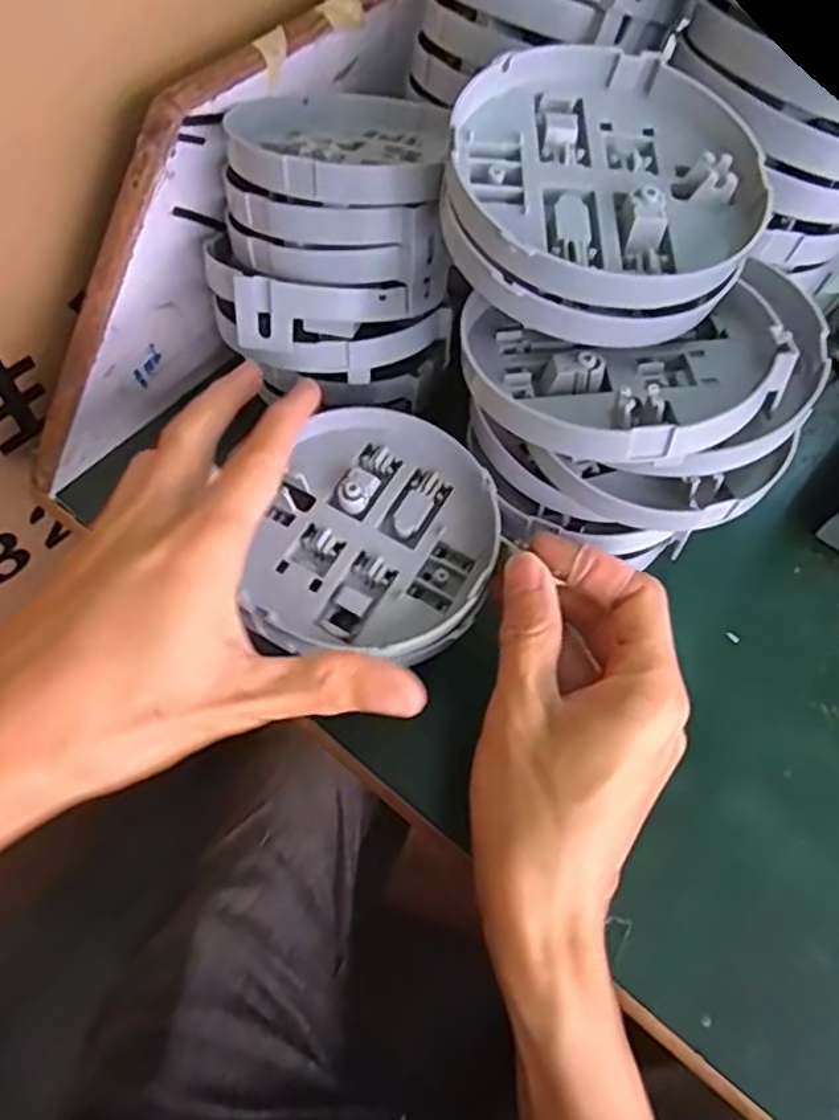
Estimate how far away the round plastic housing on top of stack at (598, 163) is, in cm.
24.7
